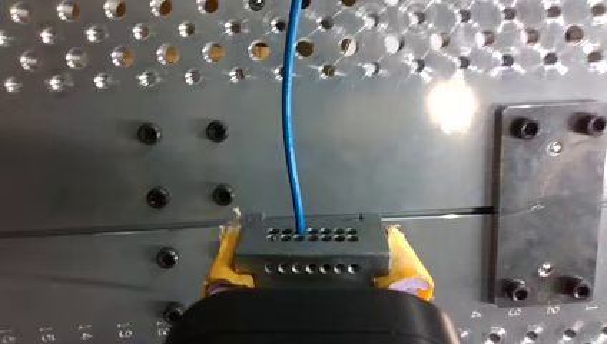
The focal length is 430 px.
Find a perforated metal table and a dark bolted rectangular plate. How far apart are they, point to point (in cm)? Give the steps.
Perforated metal table: at (86, 162), depth ≈ 20.1 cm
Dark bolted rectangular plate: at (547, 199), depth ≈ 20.5 cm
Gap in the image plane ≈ 21.7 cm
Depth gap = 20.5 - 20.1 = 0.4 cm
Straight-line distance = sqrt(gap in the image plane^2 + depth gap^2) = sqrt(21.7^2 + 0.4^2) = 21.7 cm
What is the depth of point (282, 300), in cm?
8.1
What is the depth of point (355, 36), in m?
0.191
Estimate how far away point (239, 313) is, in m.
0.078
